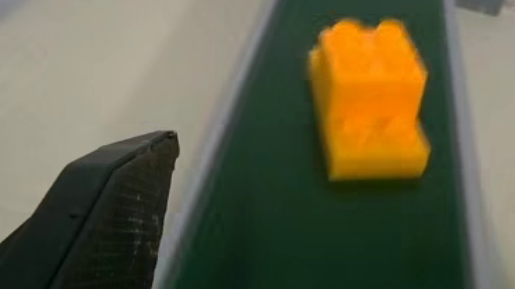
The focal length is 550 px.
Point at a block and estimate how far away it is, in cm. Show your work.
Position in the image: (370, 97)
Opposite edges: (365, 27), (371, 179)
Size in the image = sqrt((371 - 365)^2 + (179 - 27)^2) = 152 px
Physical size: about 4.8 cm
Distance = focal length * physical size / size in the image = 550 * 4.8 / 152 = 17.4 cm
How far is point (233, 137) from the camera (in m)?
0.176
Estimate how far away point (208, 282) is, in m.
0.133
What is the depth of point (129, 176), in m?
0.080
